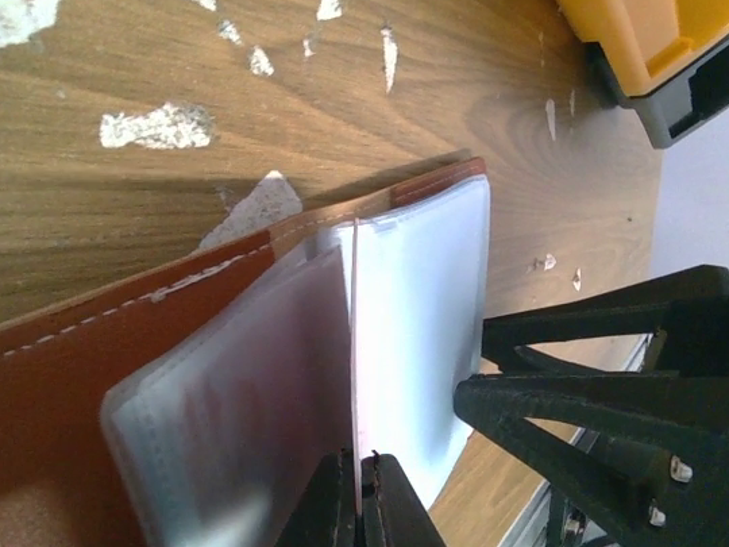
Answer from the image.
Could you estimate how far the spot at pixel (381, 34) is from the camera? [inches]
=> Roughly 5.1 in.
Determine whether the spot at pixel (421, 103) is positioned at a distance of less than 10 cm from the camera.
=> nope
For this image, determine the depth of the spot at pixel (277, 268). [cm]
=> I'd say 9.9 cm.
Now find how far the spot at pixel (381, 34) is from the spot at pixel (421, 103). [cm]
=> Just about 2.5 cm.
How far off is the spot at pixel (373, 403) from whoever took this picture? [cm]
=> It's about 12.8 cm away.
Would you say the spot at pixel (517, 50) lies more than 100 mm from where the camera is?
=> yep
